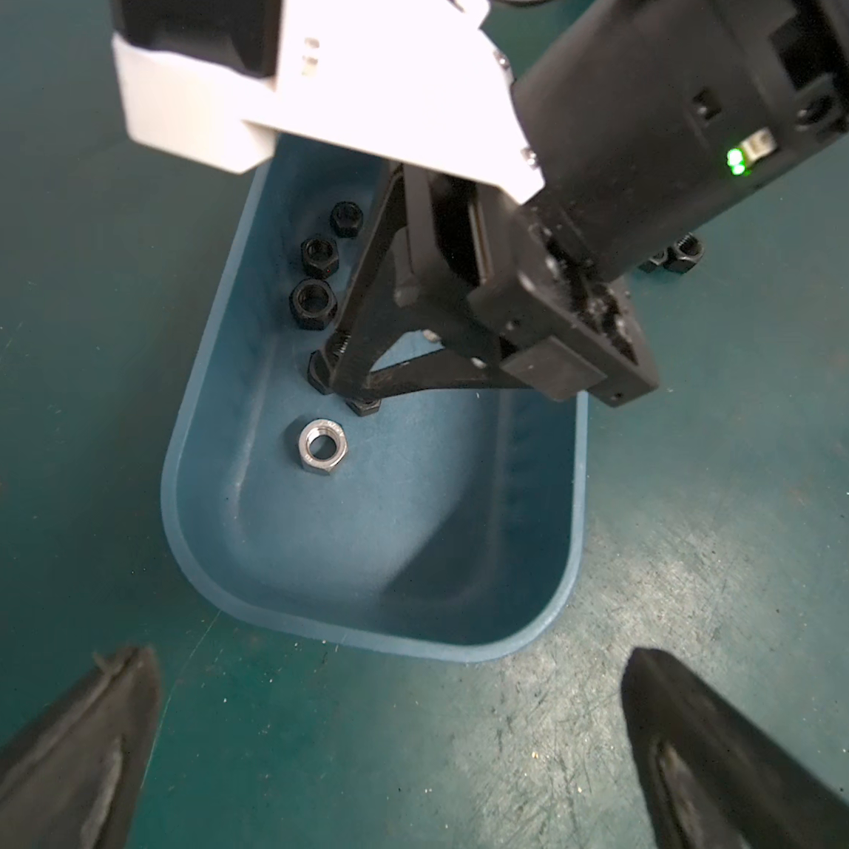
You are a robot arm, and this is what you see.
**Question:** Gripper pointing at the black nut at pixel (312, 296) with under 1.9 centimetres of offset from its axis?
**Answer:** No

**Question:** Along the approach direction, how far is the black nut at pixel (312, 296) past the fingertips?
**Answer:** Approx. 20.7 centimetres

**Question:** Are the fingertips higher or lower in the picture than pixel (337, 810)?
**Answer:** Higher

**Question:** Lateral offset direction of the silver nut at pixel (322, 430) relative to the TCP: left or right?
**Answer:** Left

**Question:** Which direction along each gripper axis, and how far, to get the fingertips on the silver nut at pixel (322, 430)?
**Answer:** 3.5 centimetres to the left, 3.9 centimetres down, 15.4 centimetres forward

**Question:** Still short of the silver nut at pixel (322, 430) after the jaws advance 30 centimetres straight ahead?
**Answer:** No

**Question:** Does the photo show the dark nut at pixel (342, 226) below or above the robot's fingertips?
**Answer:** Above

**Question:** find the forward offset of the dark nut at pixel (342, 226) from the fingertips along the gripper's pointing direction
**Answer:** Approx. 23.9 centimetres

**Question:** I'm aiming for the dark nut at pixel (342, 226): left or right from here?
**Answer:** Left

